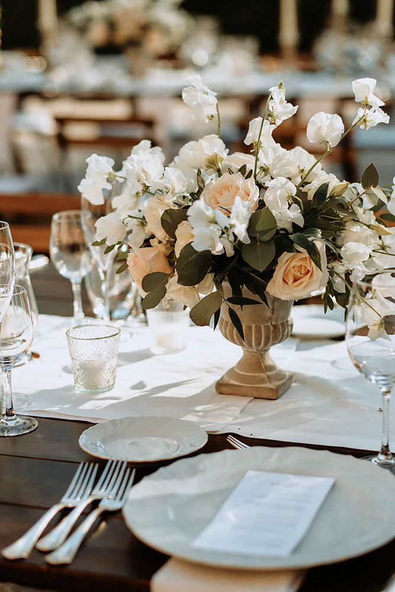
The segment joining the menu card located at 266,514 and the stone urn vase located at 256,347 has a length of 40 cm.
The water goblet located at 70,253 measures 6 cm across.
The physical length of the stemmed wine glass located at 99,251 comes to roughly 21 cm.
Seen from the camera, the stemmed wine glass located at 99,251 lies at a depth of 187 cm.
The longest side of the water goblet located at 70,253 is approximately 18 cm.
